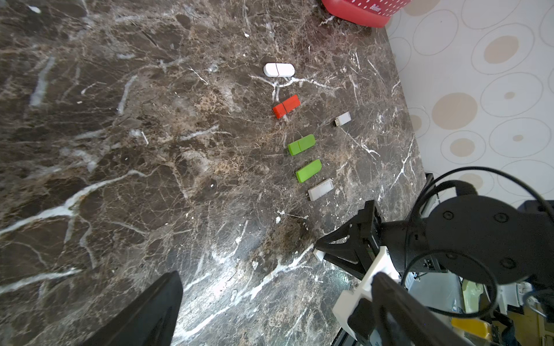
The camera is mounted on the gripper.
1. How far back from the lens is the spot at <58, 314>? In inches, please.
5.8 inches.
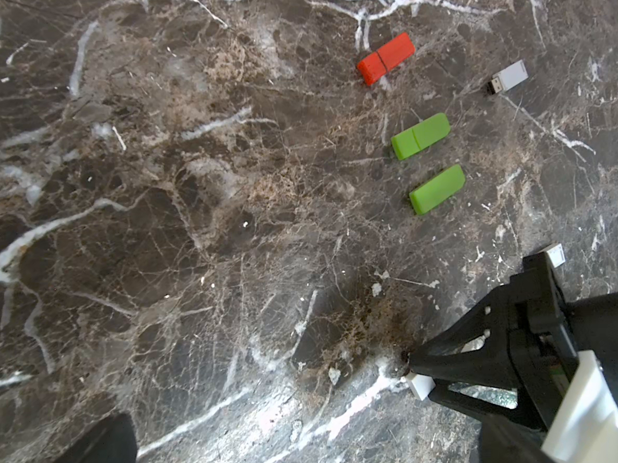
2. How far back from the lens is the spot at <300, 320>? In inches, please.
8.8 inches.
